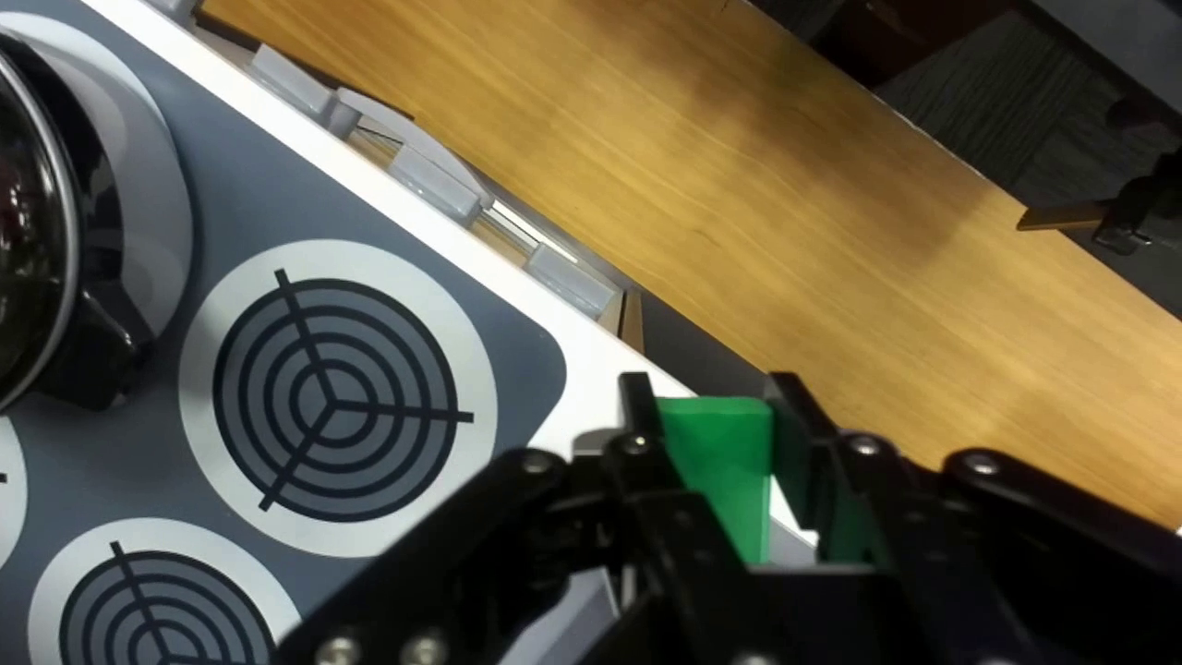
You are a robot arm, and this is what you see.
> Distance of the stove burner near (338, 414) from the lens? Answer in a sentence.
The camera is separated from the stove burner near (338, 414) by 24.6 centimetres.
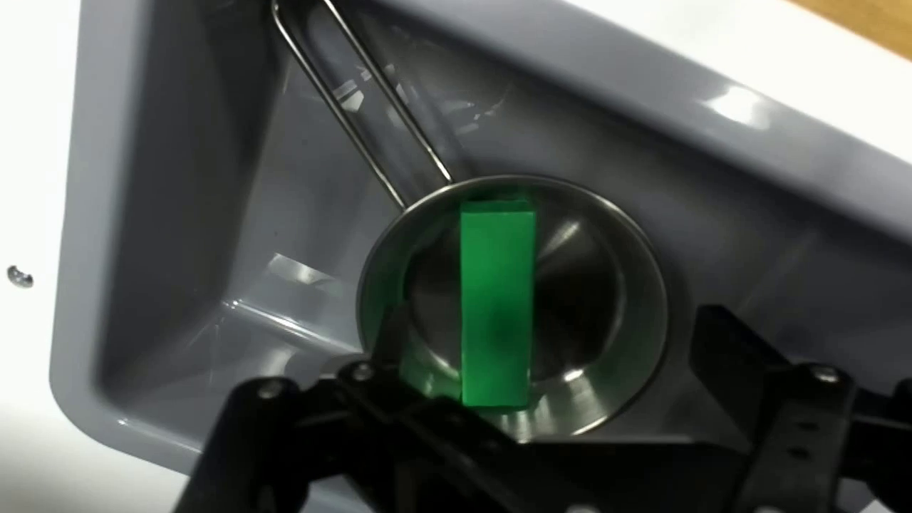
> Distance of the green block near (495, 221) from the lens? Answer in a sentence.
The camera is separated from the green block near (495, 221) by 19.3 centimetres.
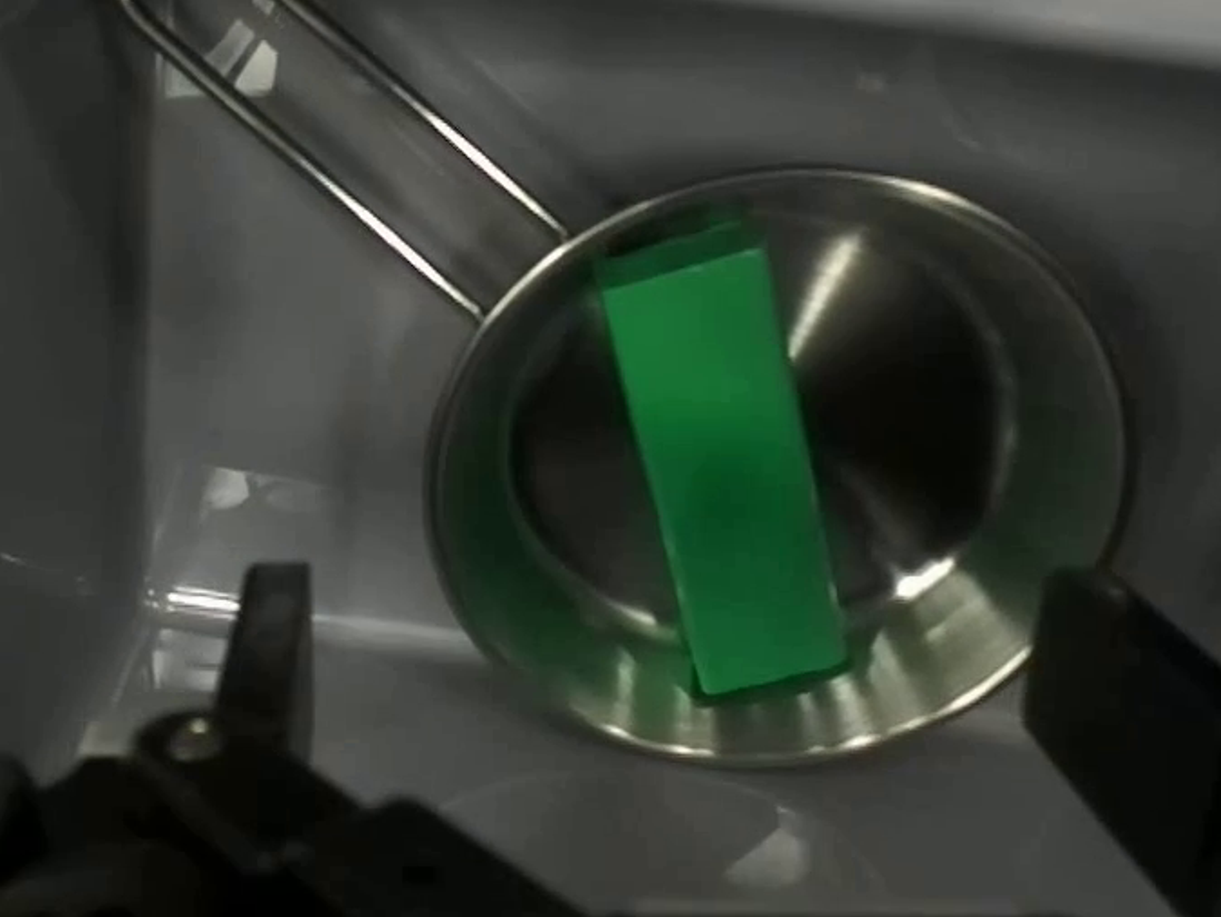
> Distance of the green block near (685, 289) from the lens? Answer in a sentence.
The camera is separated from the green block near (685, 289) by 22.3 centimetres.
